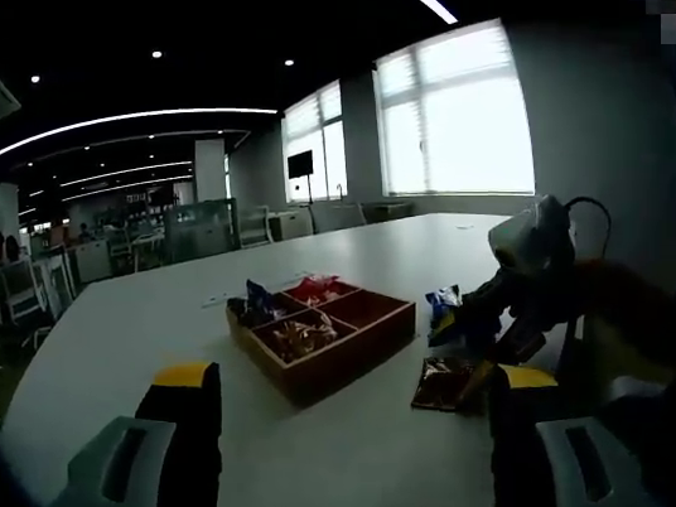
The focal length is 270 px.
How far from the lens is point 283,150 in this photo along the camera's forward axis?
14.848ft

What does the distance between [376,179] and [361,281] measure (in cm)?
269.1

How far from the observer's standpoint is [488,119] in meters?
1.92

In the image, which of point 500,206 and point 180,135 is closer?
point 500,206

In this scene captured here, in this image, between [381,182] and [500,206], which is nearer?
[500,206]

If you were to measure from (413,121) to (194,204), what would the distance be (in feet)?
7.73

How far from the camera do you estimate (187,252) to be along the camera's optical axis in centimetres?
127.0

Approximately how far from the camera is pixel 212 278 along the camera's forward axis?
0.72 metres

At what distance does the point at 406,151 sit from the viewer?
2723 mm

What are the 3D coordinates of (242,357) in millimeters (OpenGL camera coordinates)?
(-131, -142, -325)

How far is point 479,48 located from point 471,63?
20.7 cm

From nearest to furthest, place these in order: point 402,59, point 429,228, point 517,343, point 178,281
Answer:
point 517,343 → point 178,281 → point 429,228 → point 402,59

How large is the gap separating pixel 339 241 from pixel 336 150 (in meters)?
2.85

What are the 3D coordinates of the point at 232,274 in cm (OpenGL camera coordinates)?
(-31.8, -6.4, -75.3)

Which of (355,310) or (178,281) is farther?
(178,281)

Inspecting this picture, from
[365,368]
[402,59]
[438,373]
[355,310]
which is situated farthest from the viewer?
[402,59]

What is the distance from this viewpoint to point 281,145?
4536 millimetres

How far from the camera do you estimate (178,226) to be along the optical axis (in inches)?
49.78

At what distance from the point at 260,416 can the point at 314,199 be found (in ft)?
13.53

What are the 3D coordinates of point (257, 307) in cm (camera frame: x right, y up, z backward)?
(-10.8, -7.2, -34.0)

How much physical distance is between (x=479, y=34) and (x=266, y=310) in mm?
2961

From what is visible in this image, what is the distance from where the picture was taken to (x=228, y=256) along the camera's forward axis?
1032 mm

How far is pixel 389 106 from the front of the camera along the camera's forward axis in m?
2.74
